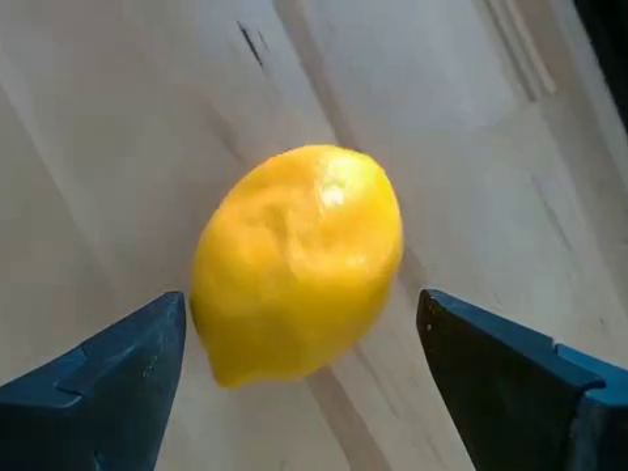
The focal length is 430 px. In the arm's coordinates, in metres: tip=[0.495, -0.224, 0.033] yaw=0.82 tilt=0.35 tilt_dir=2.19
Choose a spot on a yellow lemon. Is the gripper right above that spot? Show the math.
Yellow lemon: at (300, 255)
Going straight down, the gripper lands at: (311, 309)
Gap right in the image ≈ -0.004 m
Gap up in the image ≈ 0.014 m
Image right, in the arm's axes = (cos(yaw), sin(yaw)) = (cos(0.82), sin(0.82)) = (0.682, 0.731)
Image up, in the arm's axes = (-sin(yaw), cos(yaw)) = (-0.731, 0.682)
Move = gap right × image right + gap up × image up = -0.004 × (0.682, 0.731) + 0.014 × (-0.731, 0.682) = (-0.013, 0.007) m
Target = tip + move = (0.495, -0.224) + (-0.013, 0.007) = (0.482, -0.217) m
Length of the move = √((-0.013)² + 0.007²) = 0.015 m
Lined up (within 0.02 m)? 0.015 < 0.02, so yes
